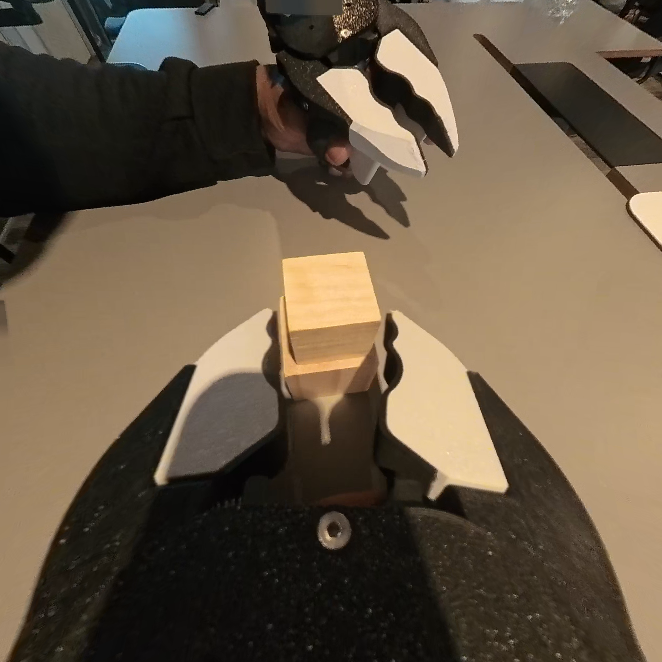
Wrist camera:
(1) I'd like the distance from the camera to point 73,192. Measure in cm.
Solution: around 25.9 centimeters
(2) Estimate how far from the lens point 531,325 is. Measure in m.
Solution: around 0.220 meters
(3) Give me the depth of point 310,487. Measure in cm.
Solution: around 16.7 centimeters
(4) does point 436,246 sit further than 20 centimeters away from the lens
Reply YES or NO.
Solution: YES
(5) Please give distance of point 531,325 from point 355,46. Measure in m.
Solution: around 0.236 meters
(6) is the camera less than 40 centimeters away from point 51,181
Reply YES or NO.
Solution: YES
